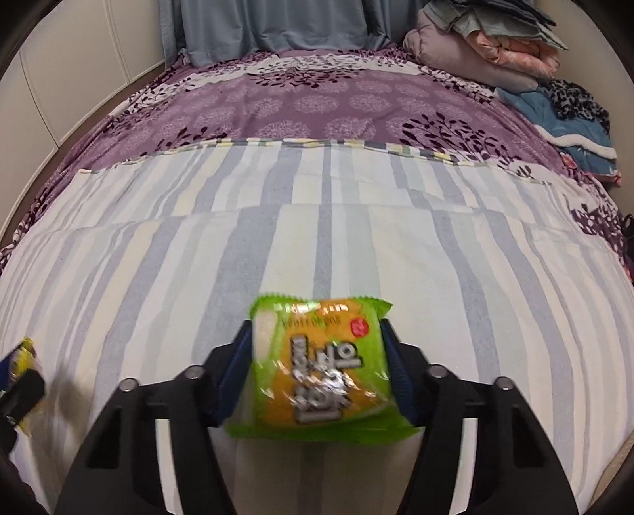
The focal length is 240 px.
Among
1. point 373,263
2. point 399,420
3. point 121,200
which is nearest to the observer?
point 399,420

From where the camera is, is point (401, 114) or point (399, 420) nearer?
point (399, 420)

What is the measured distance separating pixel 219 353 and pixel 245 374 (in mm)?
14

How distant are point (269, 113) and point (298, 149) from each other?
0.171m

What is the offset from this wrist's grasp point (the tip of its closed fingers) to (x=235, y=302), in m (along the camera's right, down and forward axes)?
(-0.051, -0.011, 0.012)

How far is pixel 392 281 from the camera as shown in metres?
0.149

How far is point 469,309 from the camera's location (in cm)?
13.2

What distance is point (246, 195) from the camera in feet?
0.854

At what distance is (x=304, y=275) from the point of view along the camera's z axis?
0.503 ft

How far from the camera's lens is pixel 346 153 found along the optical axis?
32.5 cm

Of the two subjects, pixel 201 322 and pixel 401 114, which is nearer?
pixel 201 322

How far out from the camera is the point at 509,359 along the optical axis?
107 mm

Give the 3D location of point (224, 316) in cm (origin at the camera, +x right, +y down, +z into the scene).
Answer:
(-5.5, 3.3, 13.5)

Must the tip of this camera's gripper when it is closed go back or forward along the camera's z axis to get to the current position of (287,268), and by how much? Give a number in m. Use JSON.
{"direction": "forward", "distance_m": 0.027}

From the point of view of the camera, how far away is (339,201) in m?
0.242

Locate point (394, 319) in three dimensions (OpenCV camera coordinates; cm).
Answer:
(4.5, 3.4, 13.2)

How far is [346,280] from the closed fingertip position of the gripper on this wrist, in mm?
37

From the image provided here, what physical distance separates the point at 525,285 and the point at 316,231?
177 mm

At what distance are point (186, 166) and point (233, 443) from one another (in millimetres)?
376

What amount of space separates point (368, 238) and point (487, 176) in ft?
1.001

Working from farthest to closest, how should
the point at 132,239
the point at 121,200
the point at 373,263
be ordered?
the point at 121,200 > the point at 132,239 > the point at 373,263

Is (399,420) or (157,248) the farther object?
(157,248)

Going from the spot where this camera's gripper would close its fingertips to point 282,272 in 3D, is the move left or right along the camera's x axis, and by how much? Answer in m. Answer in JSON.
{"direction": "left", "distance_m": 0.023}

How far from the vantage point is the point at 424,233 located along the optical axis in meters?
0.177

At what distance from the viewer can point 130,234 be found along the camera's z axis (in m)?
0.193

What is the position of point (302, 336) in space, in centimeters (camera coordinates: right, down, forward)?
(-0.6, 3.3, 10.2)

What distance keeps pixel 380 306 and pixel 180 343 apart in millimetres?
117
